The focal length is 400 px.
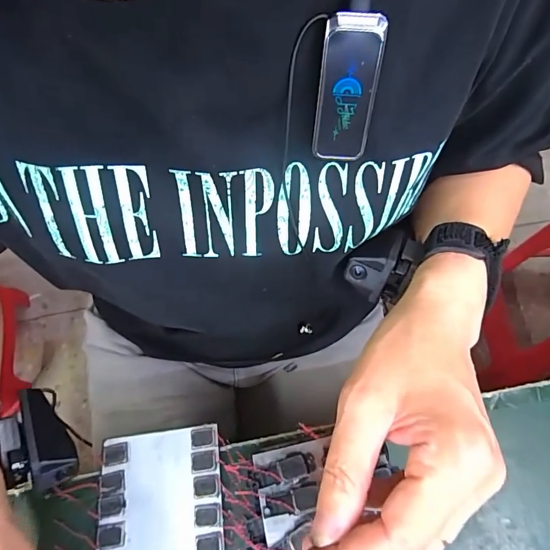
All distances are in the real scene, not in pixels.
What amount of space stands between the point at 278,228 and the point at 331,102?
0.08 m

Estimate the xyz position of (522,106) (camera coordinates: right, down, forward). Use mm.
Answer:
(159, -109, 256)

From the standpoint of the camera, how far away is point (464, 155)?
282 millimetres

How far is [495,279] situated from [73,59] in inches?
9.82

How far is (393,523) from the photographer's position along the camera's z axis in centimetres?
15.6

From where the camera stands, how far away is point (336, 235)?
9.70 inches

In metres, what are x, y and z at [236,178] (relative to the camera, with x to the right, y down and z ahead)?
(-0.020, -0.052, 0.213)

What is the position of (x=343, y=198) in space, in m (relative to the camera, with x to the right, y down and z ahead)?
(0.039, -0.044, 0.229)

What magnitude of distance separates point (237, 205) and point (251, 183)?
0.02 metres

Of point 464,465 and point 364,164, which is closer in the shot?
point 464,465

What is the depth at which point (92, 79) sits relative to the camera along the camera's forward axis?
0.17 m

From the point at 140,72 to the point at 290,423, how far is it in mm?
354

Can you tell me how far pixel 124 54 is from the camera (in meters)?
0.16

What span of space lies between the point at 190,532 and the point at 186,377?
187 millimetres

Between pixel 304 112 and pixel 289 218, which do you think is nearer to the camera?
pixel 304 112

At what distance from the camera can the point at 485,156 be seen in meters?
0.29

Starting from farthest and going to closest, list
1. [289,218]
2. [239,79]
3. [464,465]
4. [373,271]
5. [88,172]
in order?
[373,271], [289,218], [88,172], [239,79], [464,465]

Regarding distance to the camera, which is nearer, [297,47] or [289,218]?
[297,47]

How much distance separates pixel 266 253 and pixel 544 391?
0.768 ft

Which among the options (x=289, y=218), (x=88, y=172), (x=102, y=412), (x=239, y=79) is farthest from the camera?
(x=102, y=412)

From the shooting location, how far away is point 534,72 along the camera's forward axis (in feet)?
0.78

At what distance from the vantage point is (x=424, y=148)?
8.83 inches

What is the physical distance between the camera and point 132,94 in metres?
0.17
